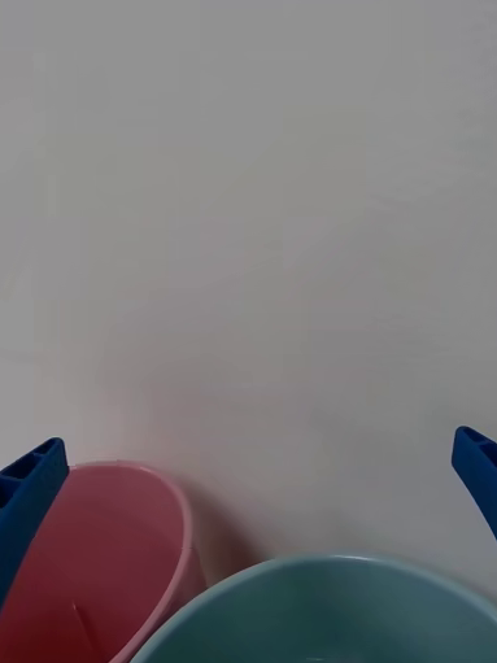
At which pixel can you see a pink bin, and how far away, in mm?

column 108, row 585, 339 mm

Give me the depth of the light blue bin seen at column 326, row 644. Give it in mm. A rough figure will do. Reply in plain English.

236 mm or so.

